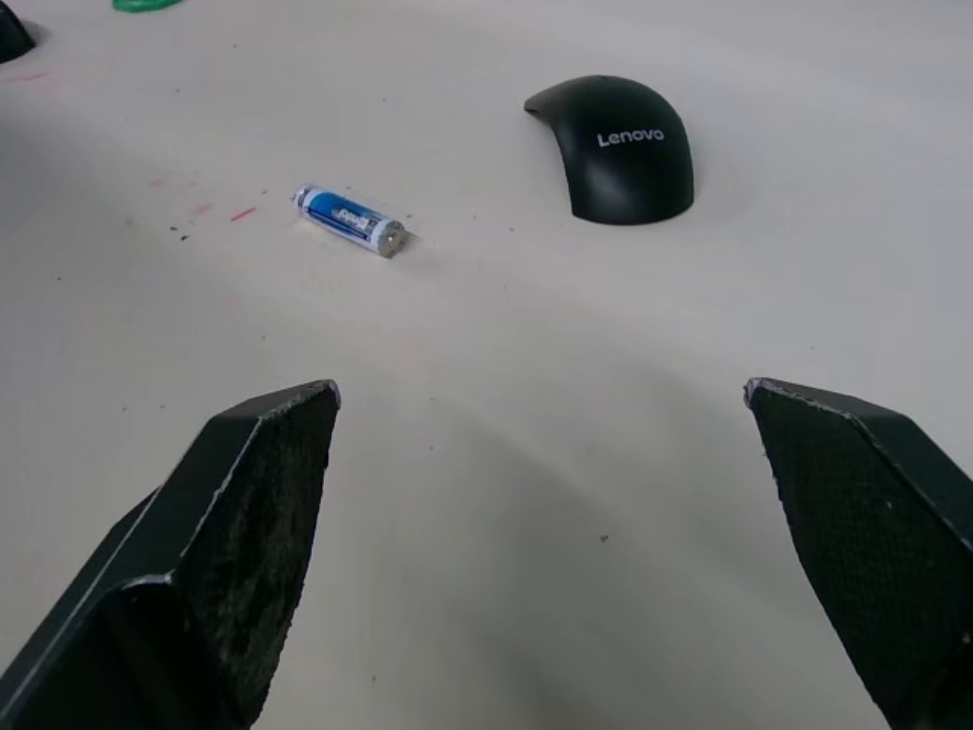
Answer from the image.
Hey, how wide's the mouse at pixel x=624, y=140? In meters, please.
0.052 m.
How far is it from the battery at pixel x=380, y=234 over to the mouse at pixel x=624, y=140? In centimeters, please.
9.7 cm.
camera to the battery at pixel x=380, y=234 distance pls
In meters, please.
0.213 m.
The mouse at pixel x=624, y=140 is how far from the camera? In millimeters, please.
221 mm.
